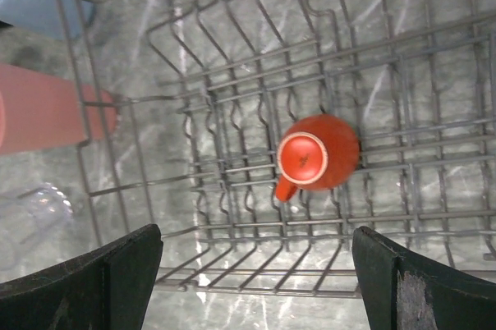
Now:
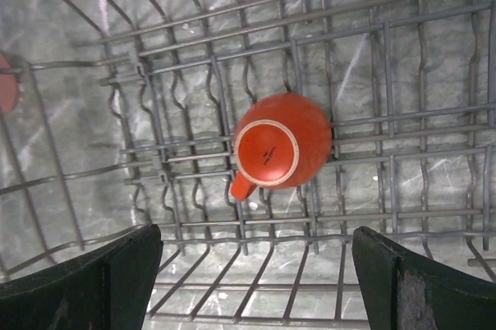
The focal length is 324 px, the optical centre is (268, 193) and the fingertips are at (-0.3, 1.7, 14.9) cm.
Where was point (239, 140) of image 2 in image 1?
[281, 149]
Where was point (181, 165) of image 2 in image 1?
[235, 175]
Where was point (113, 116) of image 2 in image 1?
[185, 137]
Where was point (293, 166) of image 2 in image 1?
[323, 168]
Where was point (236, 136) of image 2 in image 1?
[279, 146]
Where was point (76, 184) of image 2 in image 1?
[153, 192]
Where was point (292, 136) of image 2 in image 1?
[321, 144]
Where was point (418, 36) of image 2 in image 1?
[429, 65]
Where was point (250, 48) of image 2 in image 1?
[292, 80]
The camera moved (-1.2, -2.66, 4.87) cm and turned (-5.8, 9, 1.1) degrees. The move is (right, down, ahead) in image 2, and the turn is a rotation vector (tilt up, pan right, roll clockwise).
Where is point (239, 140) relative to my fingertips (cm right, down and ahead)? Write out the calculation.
In image 1: (281, 149)
Lens distortion: small
With the camera's turn undone = (281, 149) rotated by (5.8, -9, -1.1) degrees = (228, 115)
Shift in y = 115 − 140 = -25 px
Pixels from centre = 115 − 193 = -78 px
Depth = (focal length × move down − pixels from centre × move ahead) ÷ shift = (324 × (-2.66) − (-78) × 4.87) ÷ (-25) = (-861.84 − (-379.86)) ÷ (-25) = -481.98 ÷ (-25) = 19.3 cm
Right of the camera = (x − centre x) × depth ÷ focal length = (239 − 268) × 19.3 ÷ 324 = -1.7 cm
Down from the camera = (y − centre y) × depth ÷ focal length = (140 − 193) × 19.3 ÷ 324 = -3.2 cm
From the fingertips = (right, down, depth) − fingertips = (-1.7, -3.2, 19.3) − (-0.3, 1.7, 14.9) = (-1.4, -4.9, 4.4) cm
Between the fingers? no
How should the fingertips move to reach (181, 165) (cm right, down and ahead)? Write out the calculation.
In image 1: (235, 175)
Lens distortion: small
With the camera's turn undone = (235, 175) rotated by (5.8, -9, -1.1) degrees = (181, 142)
Shift in y = 142 − 165 = -23 px
Pixels from centre = 142 − 193 = -51 px
Depth = (focal length × move down − pixels from centre × move ahead) ÷ shift = (324 × (-2.66) − (-51) × 4.87) ÷ (-23) = (-861.84 − (-248.37)) ÷ (-23) = -613.47 ÷ (-23) = 26.7 cm
Right of the camera ≈ -7.3 cm
Down from the camera ≈ -2.4 cm
From the fingertips = (right, down, depth) − fingertips = (-7.3, -2.4, 26.7) − (-0.3, 1.7, 14.9) = (-7.0, -4.1, 11.8) cm
Between the fingers? no
